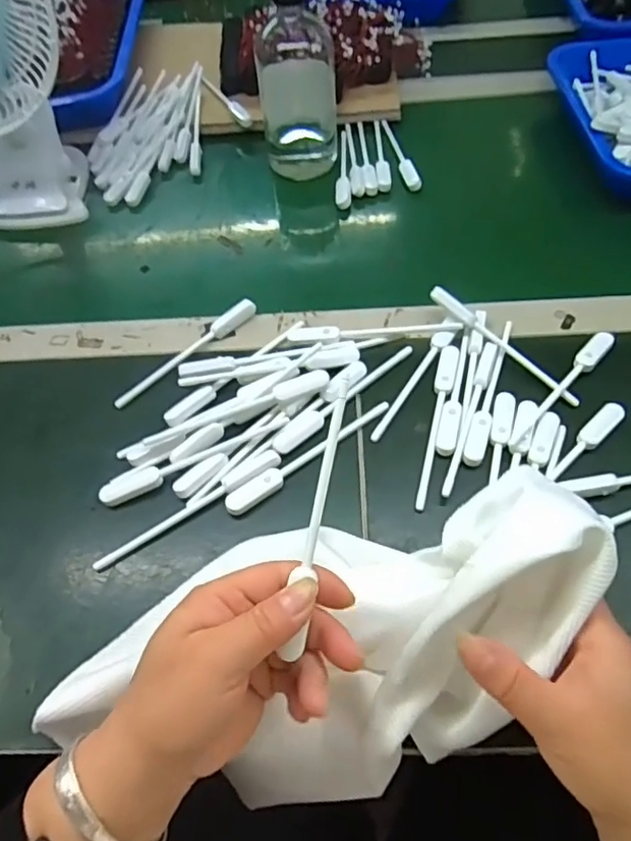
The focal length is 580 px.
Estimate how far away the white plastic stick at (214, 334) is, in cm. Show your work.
Edge pixels: (114, 407), (254, 303)
Actual size ≈ 14.5 cm
Size in pixels = √((254 - 114)² + (407 - 303)²) = 174 px
Depth = focal length · actual size / size in pixels = 580 · 14.5 / 174 = 48.3 cm
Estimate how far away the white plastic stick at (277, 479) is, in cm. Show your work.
Edge pixels: (227, 510), (388, 403)
Actual size ≈ 13.9 cm
Size in pixels = √((388 - 227)² + (510 - 403)²) = 193 px
Depth = focal length · actual size / size in pixels = 580 · 13.9 / 193 = 41.8 cm
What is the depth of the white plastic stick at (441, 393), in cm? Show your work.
Edge pixels: (451, 344), (419, 512)
Actual size ≈ 12.6 cm
Size in pixels = √((451 - 419)² + (512 - 344)²) = 171 px
Depth = focal length · actual size / size in pixels = 580 · 12.6 / 171 = 42.7 cm
